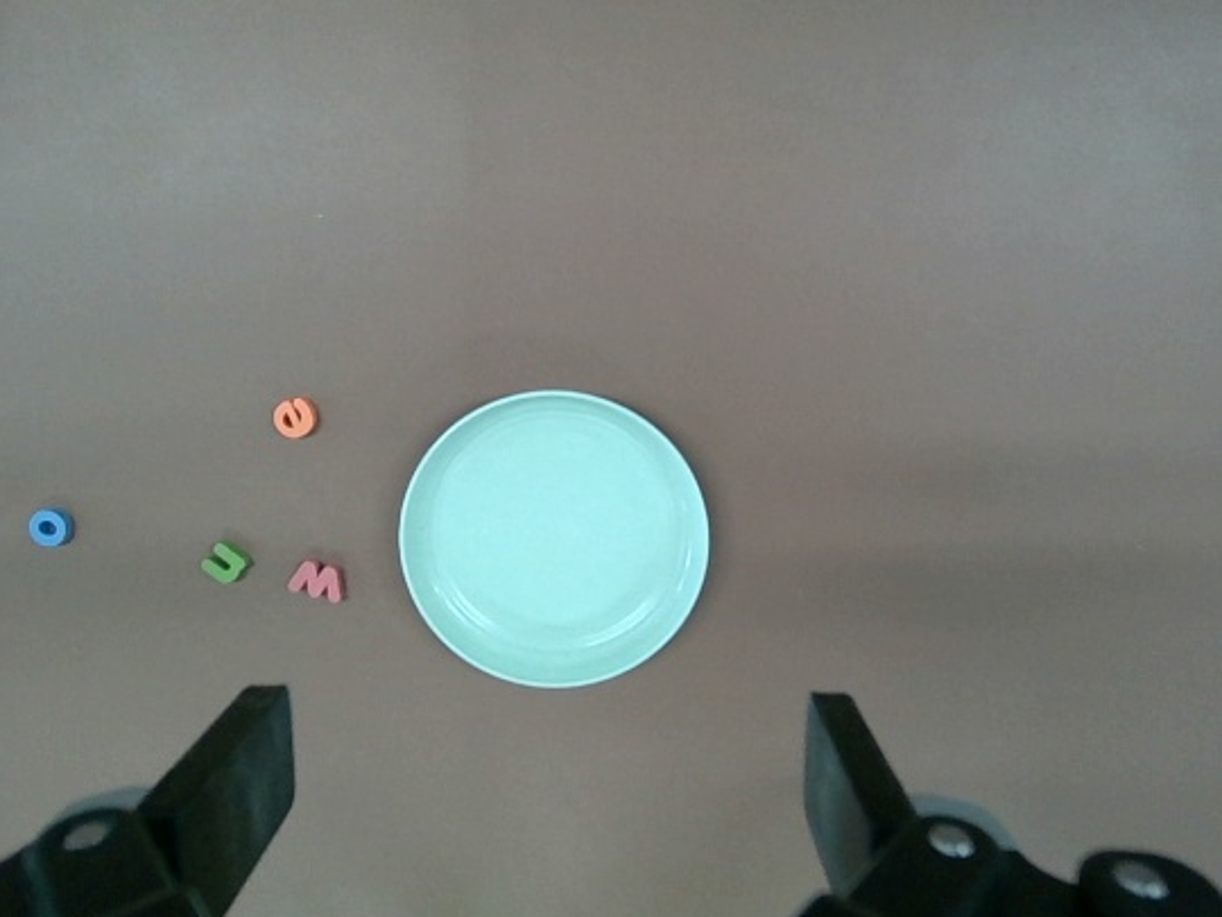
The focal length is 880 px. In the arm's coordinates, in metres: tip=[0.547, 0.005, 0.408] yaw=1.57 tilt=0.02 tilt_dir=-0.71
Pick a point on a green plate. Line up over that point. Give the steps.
Green plate: pixel (555, 537)
Going straight down, the gripper lands at: (598, 406)
Error right in the picture ≈ -0.031 m
Error up in the picture ≈ -0.090 m
Picture right, in the arm's axes = (cos(yaw), sin(yaw)) = (cos(1.57), sin(1.57)) = (0.001, 1.000)
Picture up, in the arm's axes = (-sin(yaw), cos(yaw)) = (-1.000, 0.001)
Move = error right · picture right + error up · picture up = -0.031 · (0.001, 1.000) + (-0.090) · (-1.000, 0.001) = (0.090, -0.031) m
New position = tip + move = (0.547, 0.005) + (0.090, -0.031) = (0.637, -0.026) m
Length of the move = √(0.090² + (-0.031)²) = 0.095 m
Lined up to begin with (within 0.02 m)? 0.095 ≥ 0.02, so no
